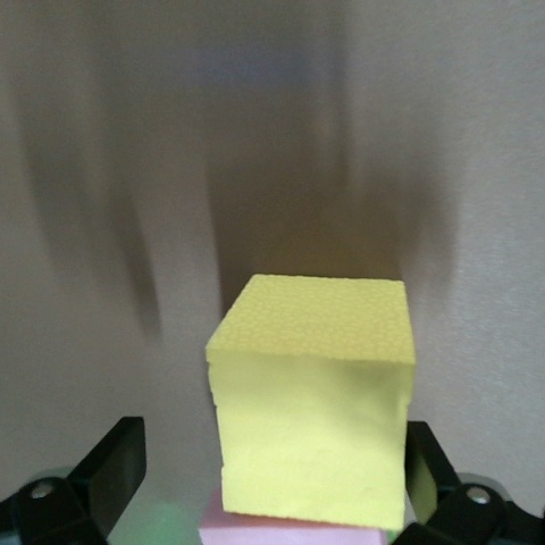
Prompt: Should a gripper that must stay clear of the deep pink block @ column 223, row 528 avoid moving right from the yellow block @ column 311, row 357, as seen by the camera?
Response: no

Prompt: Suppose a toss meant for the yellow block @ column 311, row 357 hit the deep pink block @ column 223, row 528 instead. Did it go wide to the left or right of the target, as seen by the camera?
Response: left

